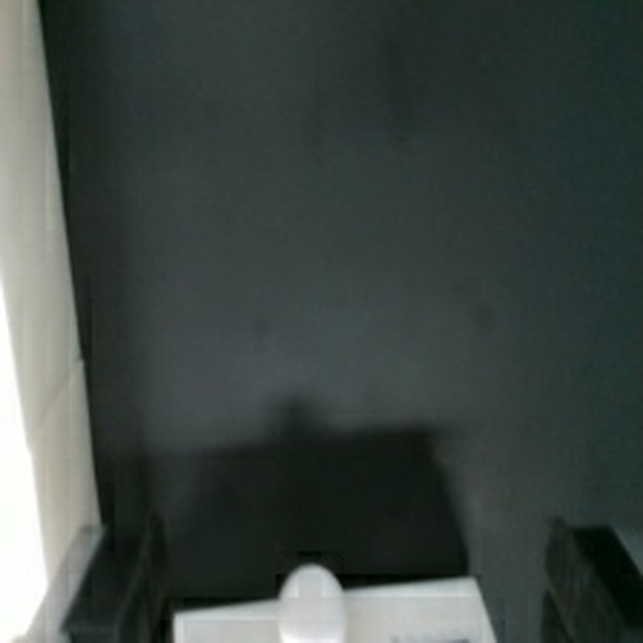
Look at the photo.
[request] Can you tell how far pixel column 231, row 182 is from the camera, in mm?
[reply] 124 mm
[request] Find the round knob. Give the pixel, then the depth in mm.
[reply] column 311, row 601, 126 mm
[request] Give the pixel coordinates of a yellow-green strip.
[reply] I don't see the yellow-green strip anywhere in the frame.
